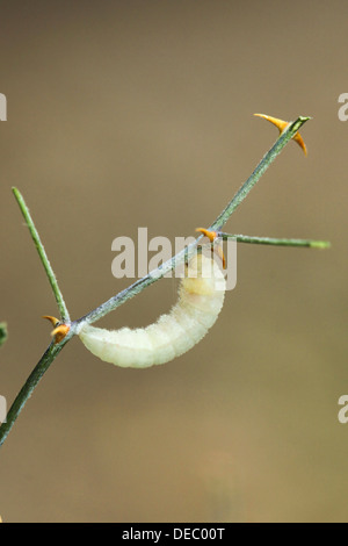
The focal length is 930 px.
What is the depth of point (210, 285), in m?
0.125
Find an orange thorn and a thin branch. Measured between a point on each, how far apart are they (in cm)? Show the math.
Orange thorn: pixel (282, 128), depth ≈ 9.9 cm
Thin branch: pixel (191, 246), depth ≈ 9.6 cm
Difference across the image ≈ 1.6 cm
Depth difference = 9.9 - 9.6 = 0.3 cm
Straight-line distance = √(difference across the image² + depth difference²) = √(1.6² + 0.3²) = 1.6 cm
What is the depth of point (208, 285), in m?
0.125
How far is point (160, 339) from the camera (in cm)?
12.6
